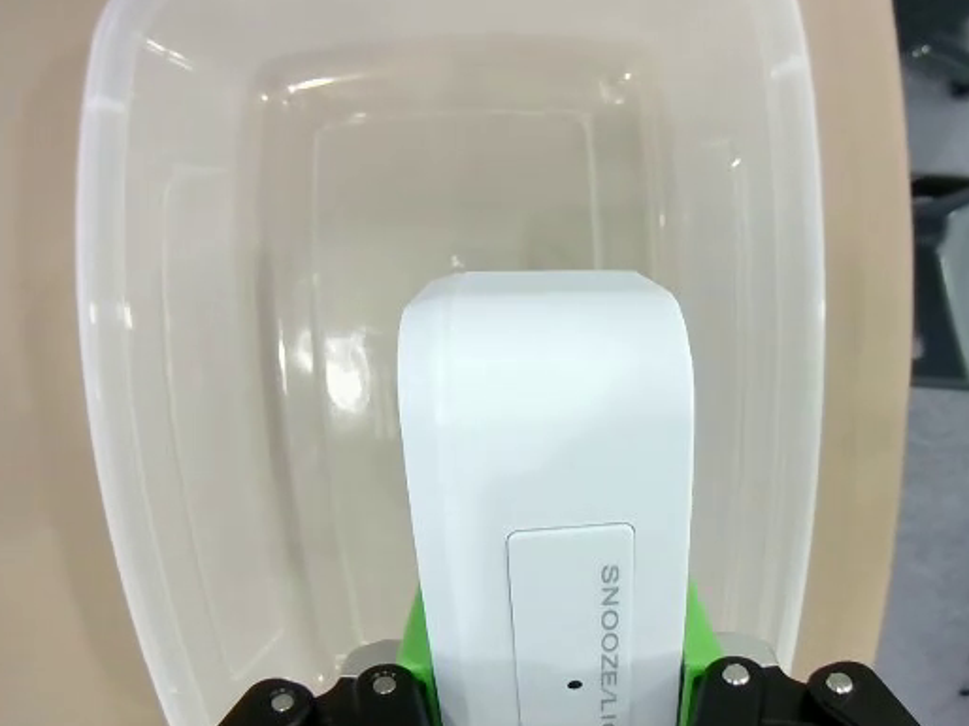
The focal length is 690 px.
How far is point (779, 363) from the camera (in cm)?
20.1
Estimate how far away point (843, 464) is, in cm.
30.7
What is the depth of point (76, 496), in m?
0.278
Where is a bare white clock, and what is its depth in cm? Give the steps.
Location: (547, 523)
Opposite edges: (415, 551), (689, 551)
Span in the image = 689 - 415 = 274 px
True span ~ 4.6 cm
Distance = focal length * true span / span in the image = 690 * 4.6 / 274 = 11.6 cm
